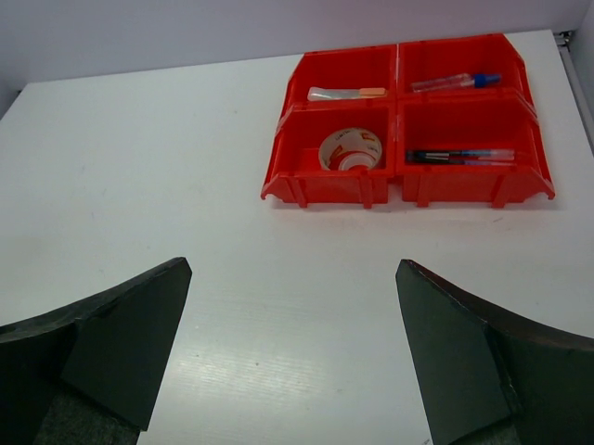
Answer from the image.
the tape roll at (351, 148) depth along approach from the fingertips (centimetres): 33
the bins at (336, 188) camera range (centimetres): 46
the bins at (336, 188) horizontal offset from tool tip (centimetres): 4 right
